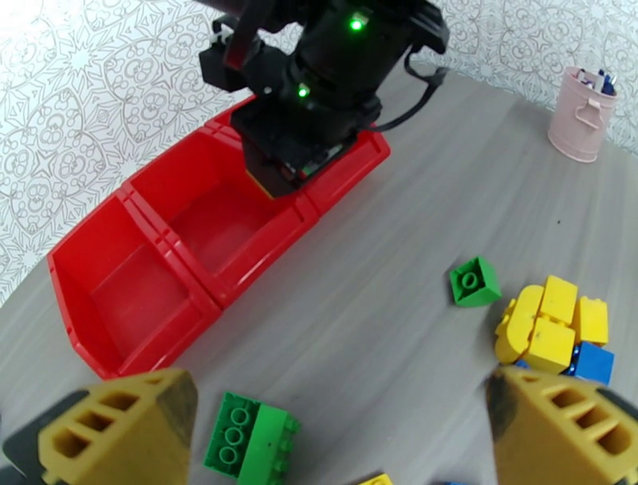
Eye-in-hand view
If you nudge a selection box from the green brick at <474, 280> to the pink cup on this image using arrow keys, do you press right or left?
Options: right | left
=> right
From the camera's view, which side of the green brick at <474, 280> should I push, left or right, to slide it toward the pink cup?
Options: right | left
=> left
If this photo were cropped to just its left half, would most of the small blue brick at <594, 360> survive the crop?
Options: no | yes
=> no
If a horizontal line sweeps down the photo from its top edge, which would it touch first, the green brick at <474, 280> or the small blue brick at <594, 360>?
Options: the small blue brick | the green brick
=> the green brick
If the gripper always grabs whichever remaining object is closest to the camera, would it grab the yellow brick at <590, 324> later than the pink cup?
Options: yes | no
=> no
